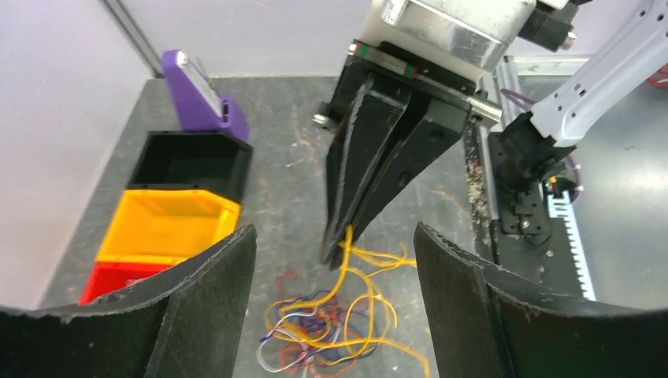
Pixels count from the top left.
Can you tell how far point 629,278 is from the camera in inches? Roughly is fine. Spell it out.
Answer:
Twenty inches
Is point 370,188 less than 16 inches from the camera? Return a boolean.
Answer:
True
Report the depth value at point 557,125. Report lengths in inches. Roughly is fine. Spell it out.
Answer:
Seventeen inches
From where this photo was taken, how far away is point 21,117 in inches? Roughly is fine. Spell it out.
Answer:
Twenty-one inches
